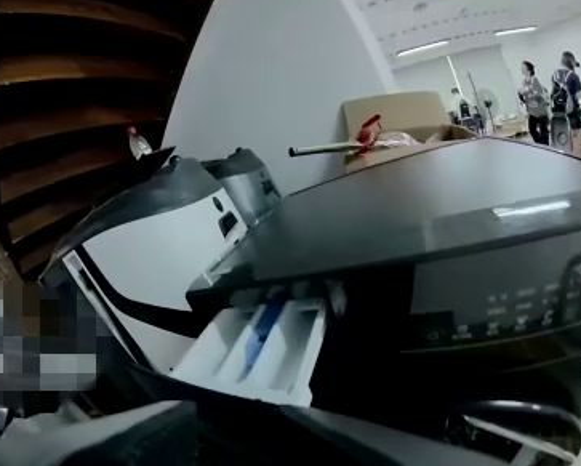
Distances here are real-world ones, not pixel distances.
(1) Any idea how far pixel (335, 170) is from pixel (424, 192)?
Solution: 1.39 m
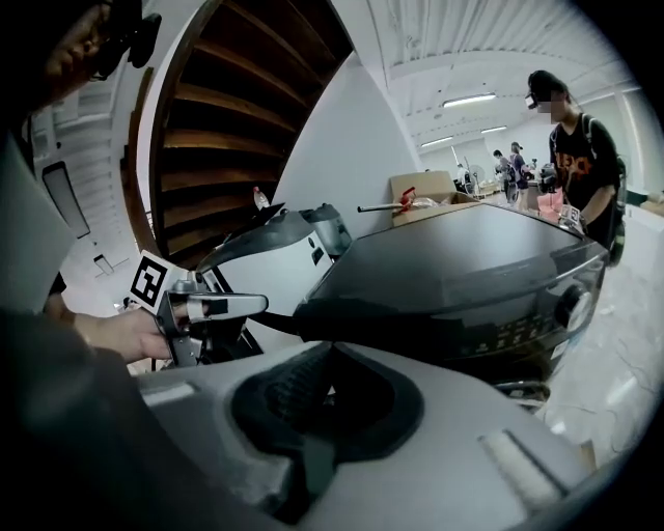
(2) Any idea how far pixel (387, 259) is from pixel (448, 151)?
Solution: 7.36 m
